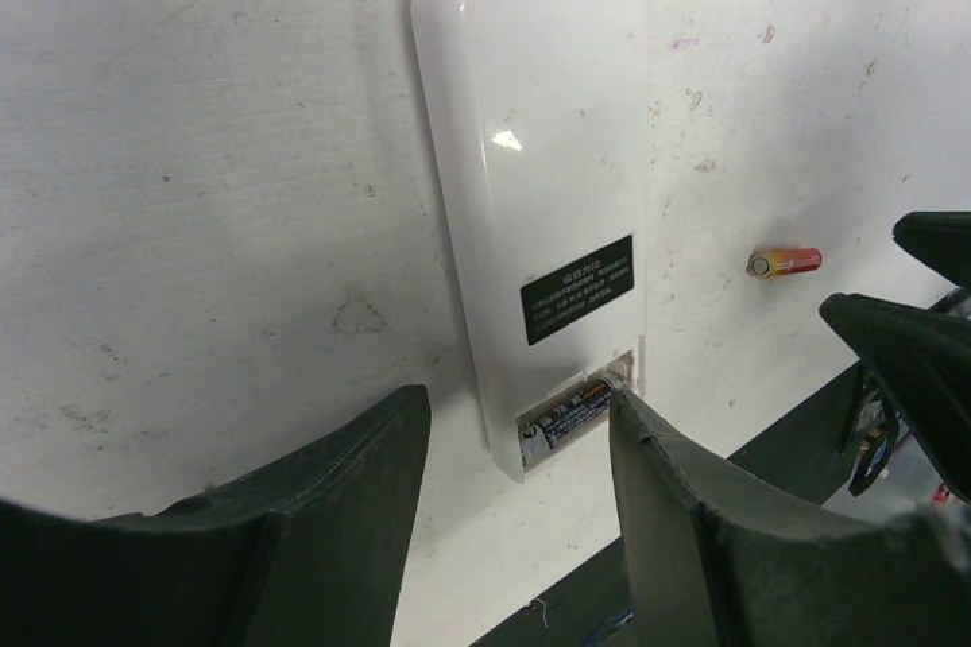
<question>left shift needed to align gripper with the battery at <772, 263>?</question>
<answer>no</answer>
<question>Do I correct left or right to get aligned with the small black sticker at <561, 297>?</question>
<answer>right</answer>
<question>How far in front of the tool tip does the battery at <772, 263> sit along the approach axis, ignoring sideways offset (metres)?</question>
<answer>0.087 metres</answer>
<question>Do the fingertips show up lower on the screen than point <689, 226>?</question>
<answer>yes</answer>
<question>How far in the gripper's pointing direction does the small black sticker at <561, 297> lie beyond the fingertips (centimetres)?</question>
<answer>1.7 centimetres</answer>
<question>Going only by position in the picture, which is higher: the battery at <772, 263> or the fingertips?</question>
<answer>the battery at <772, 263></answer>
